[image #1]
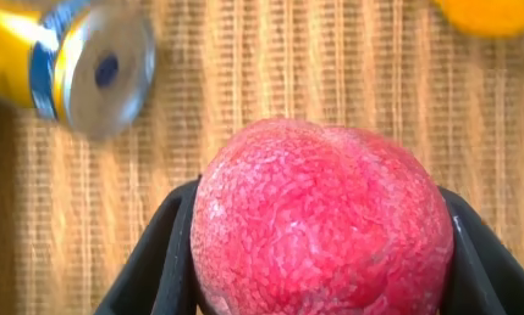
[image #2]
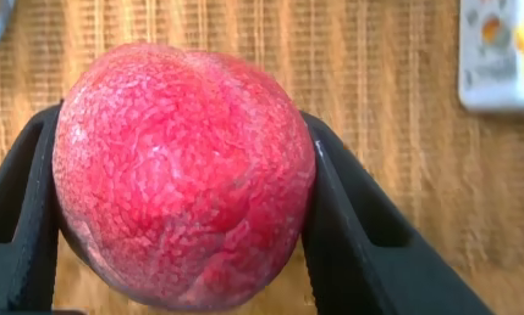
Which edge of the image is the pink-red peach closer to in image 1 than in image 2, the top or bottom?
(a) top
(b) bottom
b

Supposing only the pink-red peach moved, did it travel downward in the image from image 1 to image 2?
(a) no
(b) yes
a

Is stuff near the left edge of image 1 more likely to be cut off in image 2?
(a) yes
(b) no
a

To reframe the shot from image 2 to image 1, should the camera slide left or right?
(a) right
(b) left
b

